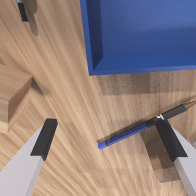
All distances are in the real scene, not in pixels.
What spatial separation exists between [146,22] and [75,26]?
5.1cm

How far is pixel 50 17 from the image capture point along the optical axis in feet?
0.30

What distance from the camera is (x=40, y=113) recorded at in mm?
148

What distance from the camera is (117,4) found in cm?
8.5

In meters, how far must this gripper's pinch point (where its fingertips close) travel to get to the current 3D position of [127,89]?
0.04

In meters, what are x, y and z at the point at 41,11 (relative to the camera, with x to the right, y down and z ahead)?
(-0.040, -0.061, 0.090)

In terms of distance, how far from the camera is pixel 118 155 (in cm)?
19.8

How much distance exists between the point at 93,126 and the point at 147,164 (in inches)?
5.08

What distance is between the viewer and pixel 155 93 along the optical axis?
0.425ft

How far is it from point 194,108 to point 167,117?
3.3 cm

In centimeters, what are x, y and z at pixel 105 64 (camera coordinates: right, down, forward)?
(0.5, -2.4, 9.2)

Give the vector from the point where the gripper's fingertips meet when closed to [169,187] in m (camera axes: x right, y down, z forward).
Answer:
(0.141, 0.165, 0.147)

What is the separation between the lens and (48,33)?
9.9 centimetres

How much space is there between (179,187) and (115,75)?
299 mm

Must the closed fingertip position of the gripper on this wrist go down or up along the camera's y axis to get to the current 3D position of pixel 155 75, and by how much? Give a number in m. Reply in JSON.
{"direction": "up", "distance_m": 0.043}

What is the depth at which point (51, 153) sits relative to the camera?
0.647 feet

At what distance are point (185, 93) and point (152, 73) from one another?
0.04 meters

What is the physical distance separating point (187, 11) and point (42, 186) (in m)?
0.36

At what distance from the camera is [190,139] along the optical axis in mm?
173

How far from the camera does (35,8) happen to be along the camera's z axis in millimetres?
90

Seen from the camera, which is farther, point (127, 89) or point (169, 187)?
point (169, 187)

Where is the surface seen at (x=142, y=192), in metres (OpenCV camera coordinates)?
(0.099, 0.211, 0.286)

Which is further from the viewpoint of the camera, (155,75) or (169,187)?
(169,187)
